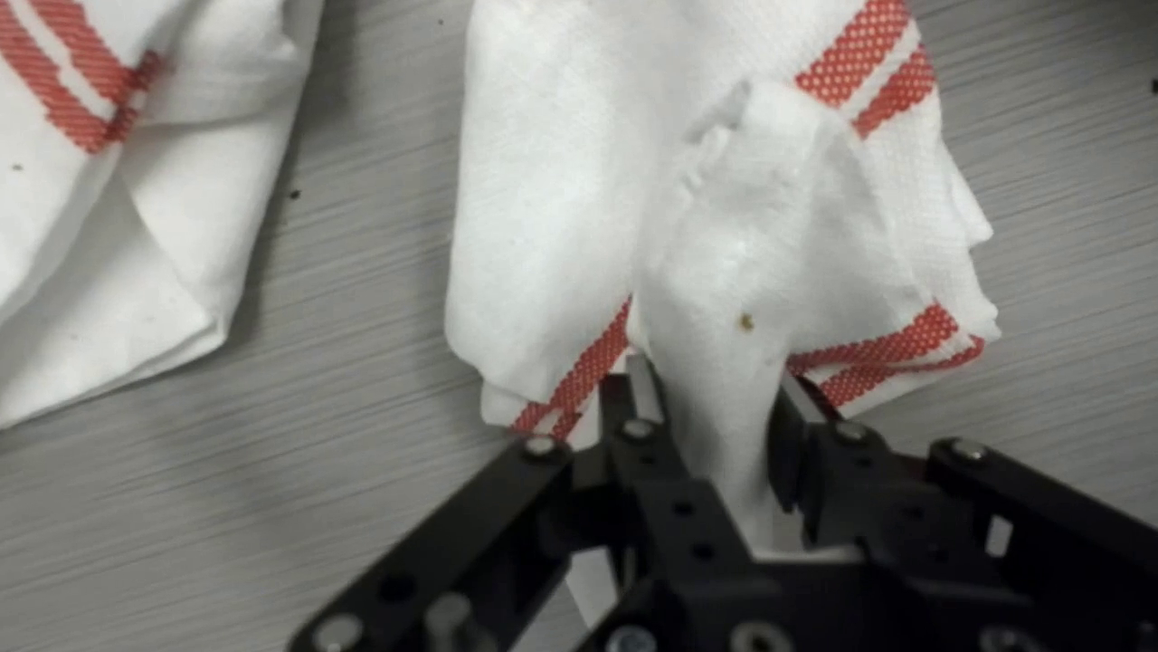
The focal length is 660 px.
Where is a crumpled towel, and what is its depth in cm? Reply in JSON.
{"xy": [724, 208], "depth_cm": 13.7}
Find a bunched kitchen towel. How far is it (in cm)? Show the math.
Pixel: (561, 199)
Opposite edges: (449, 279), (977, 279)
Size in the image = 977 - 449 = 528 px
Actual size: about 12.4 cm
Distance = focal length * actual size / size in the image = 660 * 12.4 / 528 = 15.5 cm
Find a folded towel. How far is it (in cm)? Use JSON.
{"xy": [137, 208], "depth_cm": 16.6}
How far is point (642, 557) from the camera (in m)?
0.101
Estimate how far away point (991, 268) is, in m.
0.182
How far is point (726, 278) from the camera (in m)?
0.137
